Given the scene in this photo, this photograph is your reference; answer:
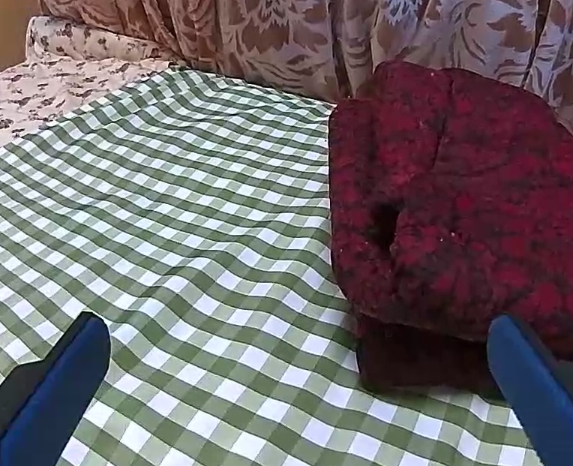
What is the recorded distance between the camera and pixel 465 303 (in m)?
0.201

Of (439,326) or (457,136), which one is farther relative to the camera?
(457,136)

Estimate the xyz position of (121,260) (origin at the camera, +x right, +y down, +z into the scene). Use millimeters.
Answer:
(-137, 24, 368)

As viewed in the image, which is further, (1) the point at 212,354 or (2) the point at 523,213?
(1) the point at 212,354

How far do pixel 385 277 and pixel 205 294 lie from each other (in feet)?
0.529

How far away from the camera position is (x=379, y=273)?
22.0cm

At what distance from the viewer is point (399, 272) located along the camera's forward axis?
0.200 metres

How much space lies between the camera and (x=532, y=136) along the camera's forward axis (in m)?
0.305

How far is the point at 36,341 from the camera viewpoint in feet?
0.932

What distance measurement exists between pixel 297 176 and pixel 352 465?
0.306m

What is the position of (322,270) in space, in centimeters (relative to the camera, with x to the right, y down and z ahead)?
(2.8, 2.9, 35.2)

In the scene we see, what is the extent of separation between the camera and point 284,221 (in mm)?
405

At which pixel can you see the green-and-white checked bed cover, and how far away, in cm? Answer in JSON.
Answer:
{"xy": [177, 257], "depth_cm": 37.4}

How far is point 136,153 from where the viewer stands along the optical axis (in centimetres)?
51.0

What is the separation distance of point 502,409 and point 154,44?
78.3cm

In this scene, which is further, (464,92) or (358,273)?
(464,92)

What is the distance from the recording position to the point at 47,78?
718 mm

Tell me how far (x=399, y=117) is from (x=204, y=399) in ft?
0.745
